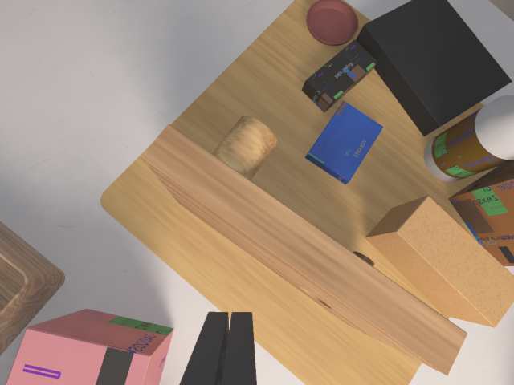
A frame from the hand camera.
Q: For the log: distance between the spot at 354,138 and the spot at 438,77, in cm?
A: 11.4
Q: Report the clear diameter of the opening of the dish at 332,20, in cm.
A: 5.9
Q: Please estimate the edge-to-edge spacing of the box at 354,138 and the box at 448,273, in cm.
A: 5.2
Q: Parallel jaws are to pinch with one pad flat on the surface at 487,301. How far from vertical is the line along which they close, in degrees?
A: 0
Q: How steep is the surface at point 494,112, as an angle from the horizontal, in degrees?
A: 61
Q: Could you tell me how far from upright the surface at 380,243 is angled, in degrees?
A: 0
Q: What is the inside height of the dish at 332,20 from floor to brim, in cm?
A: 0.9
